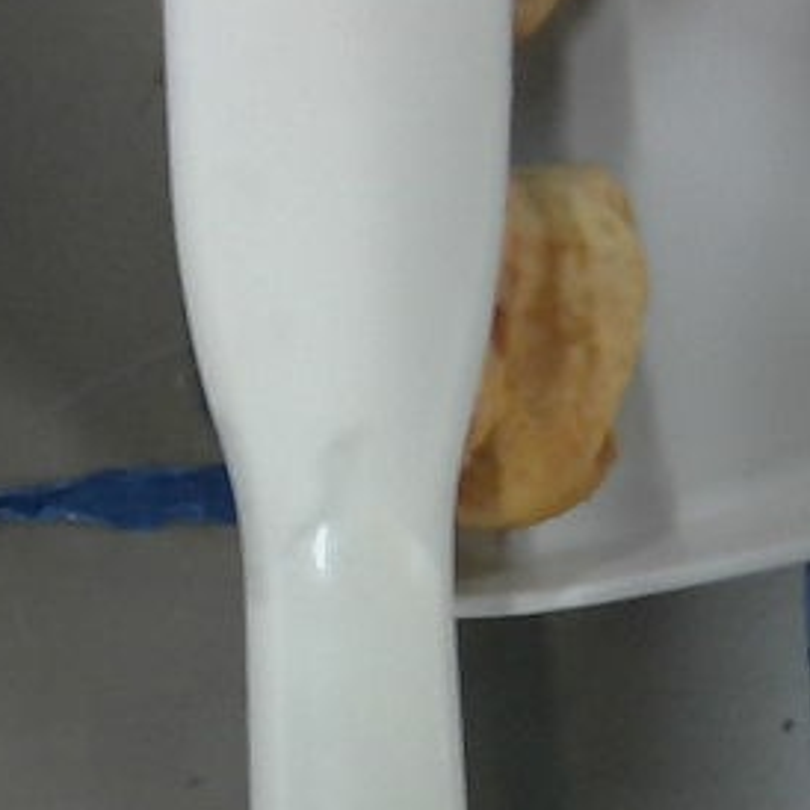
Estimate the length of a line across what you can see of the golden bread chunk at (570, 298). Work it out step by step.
Real span ~ 5.6 cm
Edges: (530, 528), (593, 167)
Span in pixels = sqrt((593 - 530)**2 + (528 - 167)**2) = 366 px
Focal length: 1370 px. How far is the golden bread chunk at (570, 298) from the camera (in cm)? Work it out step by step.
Distance = focal length * real span / span in pixels = 1370 * 5.6 / 366 = 21.0 cm
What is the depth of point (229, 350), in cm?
15.7
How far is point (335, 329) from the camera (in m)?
0.15
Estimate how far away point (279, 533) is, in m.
0.15
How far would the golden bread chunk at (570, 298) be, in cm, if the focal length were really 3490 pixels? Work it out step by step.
Distance = focal length * real span / span in pixels = 3490 * 5.6 / 366 = 53.4 cm
